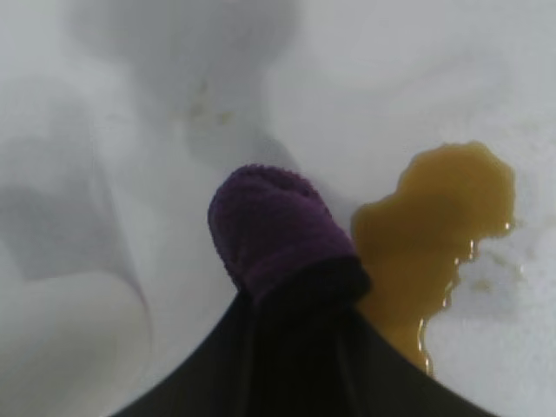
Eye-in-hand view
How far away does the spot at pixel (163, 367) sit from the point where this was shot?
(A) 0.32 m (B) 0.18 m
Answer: B
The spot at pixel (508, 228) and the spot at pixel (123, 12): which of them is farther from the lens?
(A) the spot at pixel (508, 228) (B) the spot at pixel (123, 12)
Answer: B
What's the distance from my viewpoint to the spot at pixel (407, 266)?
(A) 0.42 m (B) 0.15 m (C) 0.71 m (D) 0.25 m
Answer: B
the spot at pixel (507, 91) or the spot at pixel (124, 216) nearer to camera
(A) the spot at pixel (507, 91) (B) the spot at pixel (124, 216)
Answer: A
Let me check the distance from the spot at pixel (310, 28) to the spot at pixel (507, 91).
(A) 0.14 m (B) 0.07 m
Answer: B
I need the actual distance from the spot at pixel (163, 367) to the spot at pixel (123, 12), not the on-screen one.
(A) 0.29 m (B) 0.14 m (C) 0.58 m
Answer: B
